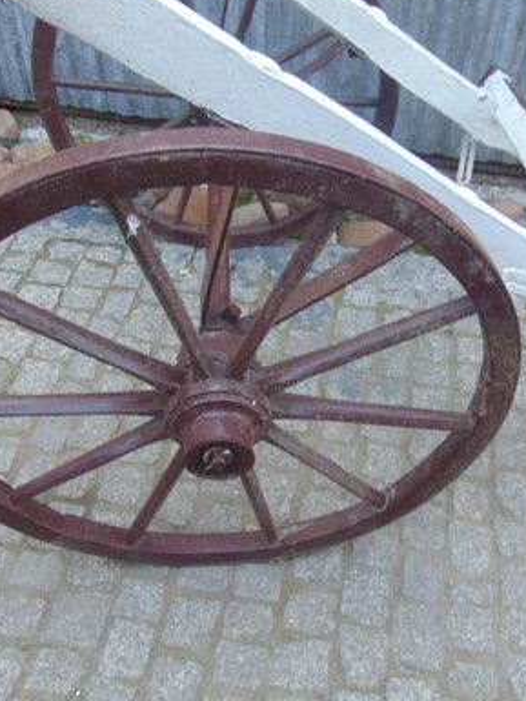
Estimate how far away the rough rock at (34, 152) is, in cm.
343.0
